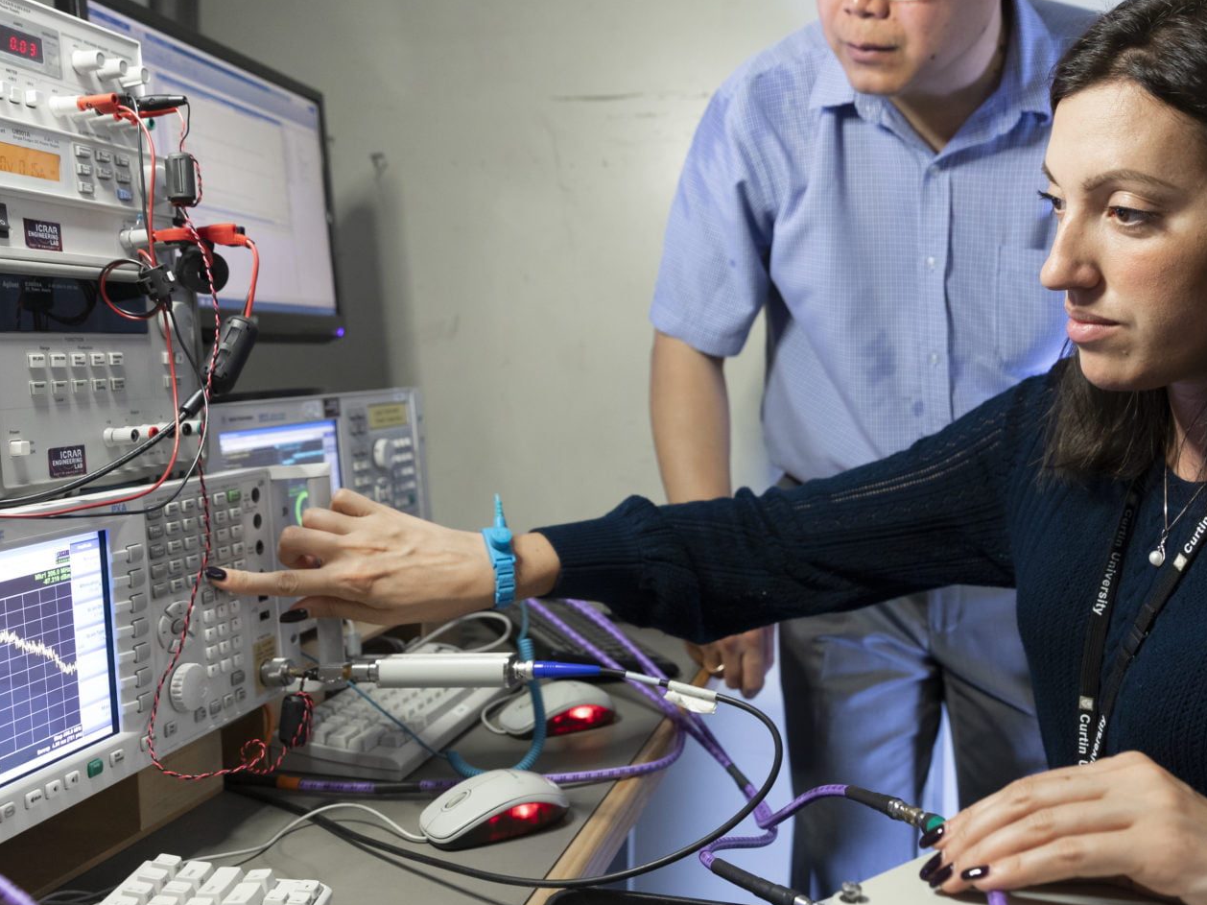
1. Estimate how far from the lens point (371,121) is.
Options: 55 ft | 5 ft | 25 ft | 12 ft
5 ft
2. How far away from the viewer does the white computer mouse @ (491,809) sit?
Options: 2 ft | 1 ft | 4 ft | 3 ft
3 ft
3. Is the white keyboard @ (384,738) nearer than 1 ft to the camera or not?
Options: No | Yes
No
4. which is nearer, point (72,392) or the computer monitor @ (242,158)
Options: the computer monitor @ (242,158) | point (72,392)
point (72,392)
